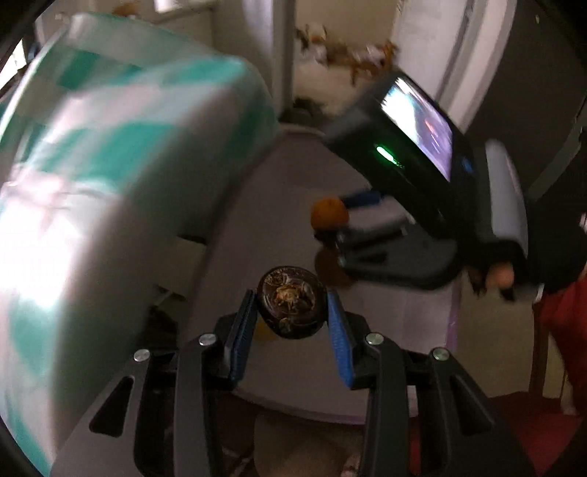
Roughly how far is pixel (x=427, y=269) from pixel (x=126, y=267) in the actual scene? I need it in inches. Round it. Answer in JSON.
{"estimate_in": 6}

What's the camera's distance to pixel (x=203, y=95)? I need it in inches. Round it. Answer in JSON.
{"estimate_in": 5}

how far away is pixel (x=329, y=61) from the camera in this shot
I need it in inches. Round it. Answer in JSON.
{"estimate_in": 76}

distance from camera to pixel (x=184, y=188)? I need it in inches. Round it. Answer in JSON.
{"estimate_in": 5}

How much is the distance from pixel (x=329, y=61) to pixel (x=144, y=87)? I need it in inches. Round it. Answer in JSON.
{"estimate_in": 106}

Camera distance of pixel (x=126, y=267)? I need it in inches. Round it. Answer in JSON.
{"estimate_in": 3}

